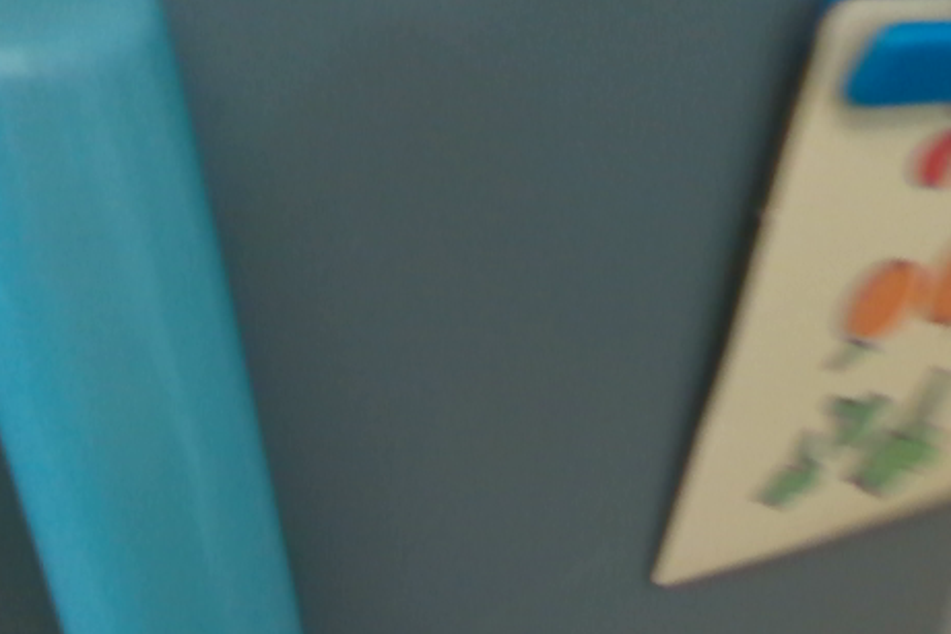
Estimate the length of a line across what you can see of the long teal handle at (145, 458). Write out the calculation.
Actual size ≈ 1.9 cm
Edges: (20, 496), (257, 425)
Size in pixels = √((257 − 20)² + (496 − 425)²) = 247 px
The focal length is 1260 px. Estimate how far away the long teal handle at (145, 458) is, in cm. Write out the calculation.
Distance = focal length × actual size / size in pixels = 1260 × 1.9 / 247 = 9.7 cm
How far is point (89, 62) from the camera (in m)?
0.082
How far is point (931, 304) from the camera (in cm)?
15.5
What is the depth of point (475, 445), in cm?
13.2
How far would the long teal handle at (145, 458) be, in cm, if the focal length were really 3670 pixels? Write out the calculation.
Distance = focal length × actual size / size in pixels = 3670 × 1.9 / 247 = 28.2 cm
